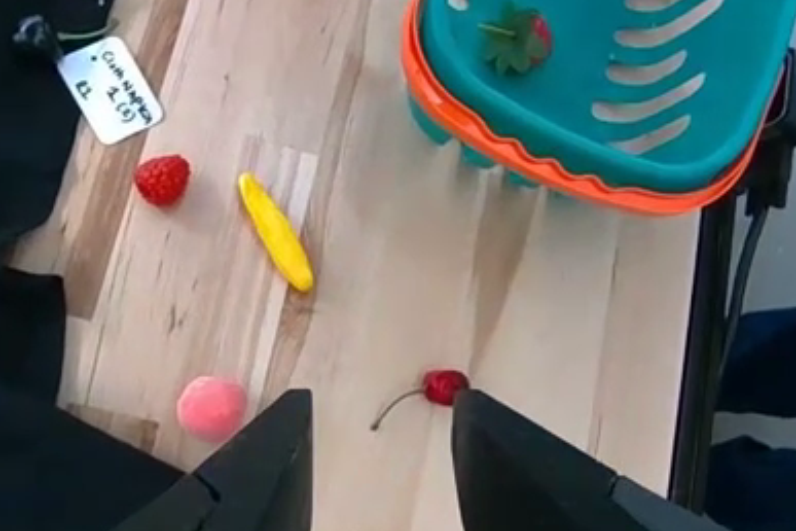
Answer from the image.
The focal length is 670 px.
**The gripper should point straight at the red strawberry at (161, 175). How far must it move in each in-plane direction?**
Left: 9.4 cm / up: 0.5 cm

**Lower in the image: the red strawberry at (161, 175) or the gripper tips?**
The gripper tips

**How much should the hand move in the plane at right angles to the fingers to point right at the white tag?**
Left: 13.1 cm / up: 5.5 cm

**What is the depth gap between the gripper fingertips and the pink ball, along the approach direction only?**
17.9 cm

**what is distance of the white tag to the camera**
33.8 cm

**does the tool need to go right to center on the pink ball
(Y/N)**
N

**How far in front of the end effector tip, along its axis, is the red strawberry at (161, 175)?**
22.9 cm

